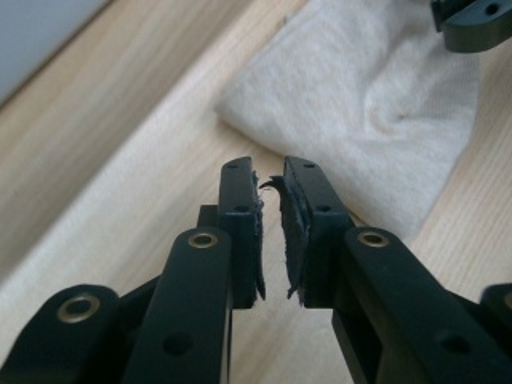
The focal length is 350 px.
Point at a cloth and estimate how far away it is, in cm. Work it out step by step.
Position in the image: (352, 95)
Endpoints: (281, 29), (458, 156)
Span in pixels = sqrt((458 - 281)**2 + (156 - 29)**2) = 218 px
Real span ~ 8.5 cm
Depth = focal length * real span / span in pixels = 350 * 8.5 / 218 = 13.6 cm
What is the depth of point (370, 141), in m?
0.126
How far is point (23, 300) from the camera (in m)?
0.119
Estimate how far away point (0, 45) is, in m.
0.110
